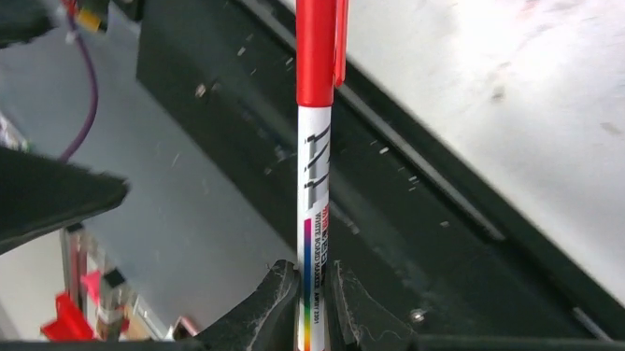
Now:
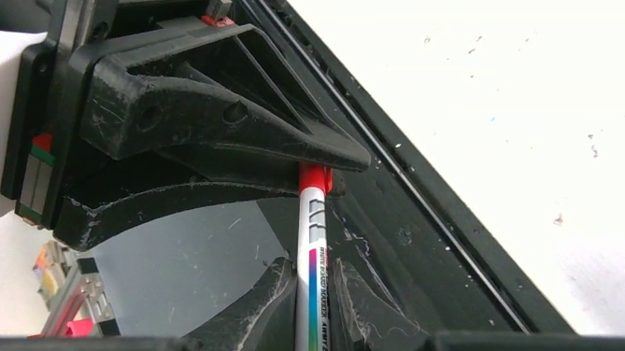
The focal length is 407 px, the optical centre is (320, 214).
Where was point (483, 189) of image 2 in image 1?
[406, 72]
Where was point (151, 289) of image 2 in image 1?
[133, 237]
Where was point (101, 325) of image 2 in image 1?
[107, 277]
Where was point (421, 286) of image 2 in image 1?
[367, 196]
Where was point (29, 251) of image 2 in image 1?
hidden
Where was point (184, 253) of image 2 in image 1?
[144, 198]
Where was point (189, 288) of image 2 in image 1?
[162, 231]
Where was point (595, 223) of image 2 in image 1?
[542, 92]
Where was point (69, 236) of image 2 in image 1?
moved
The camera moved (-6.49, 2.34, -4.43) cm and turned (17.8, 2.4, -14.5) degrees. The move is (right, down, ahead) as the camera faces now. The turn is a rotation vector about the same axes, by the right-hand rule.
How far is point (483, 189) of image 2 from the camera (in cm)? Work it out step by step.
In image 1: (406, 72)
Lens distortion: small
Without the rotation = (406, 72) rotated by (-17.8, -2.4, 14.5) degrees = (400, 225)
Shift in x = 400 - 483 = -83 px
Pixels from centre = 400 - 320 = 80 px
Depth = (focal length * move right - pixels from centre * move ahead) / shift = (407 * (-6.49) - 80 * (-4.43)) / (-83) = (-2641.43 - (-354.4)) / (-83) = -2287.03 / (-83) = 27.6 cm
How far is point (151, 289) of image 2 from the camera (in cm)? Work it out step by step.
In image 1: (133, 237)
Lens distortion: small
Without the rotation = (133, 237) rotated by (-17.8, -2.4, 14.5) degrees = (86, 316)
Shift in x = 86 - 151 = -65 px
Pixels from centre = 86 - 320 = -234 px
Depth = (focal length * move right - pixels from centre * move ahead) / shift = (407 * (-6.49) - (-234) * (-4.43)) / (-65) = (-2641.43 - 1036.62) / (-65) = -3678.05 / (-65) = 56.6 cm
